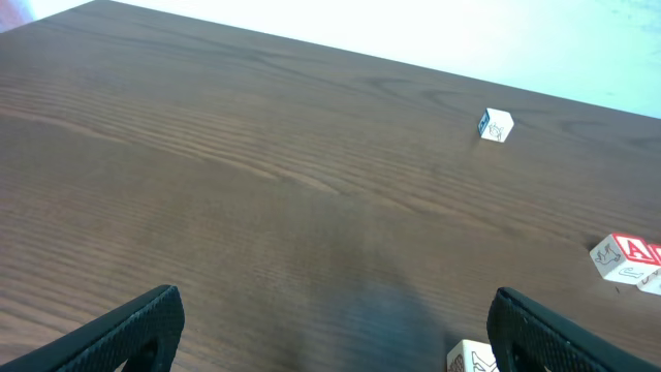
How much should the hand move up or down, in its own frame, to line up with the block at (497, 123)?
41 millimetres down
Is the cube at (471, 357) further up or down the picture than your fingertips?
down
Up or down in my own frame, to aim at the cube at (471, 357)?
down
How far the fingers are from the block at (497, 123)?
399 millimetres
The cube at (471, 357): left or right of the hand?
right
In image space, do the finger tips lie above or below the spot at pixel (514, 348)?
above
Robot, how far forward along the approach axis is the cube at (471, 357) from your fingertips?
64 millimetres
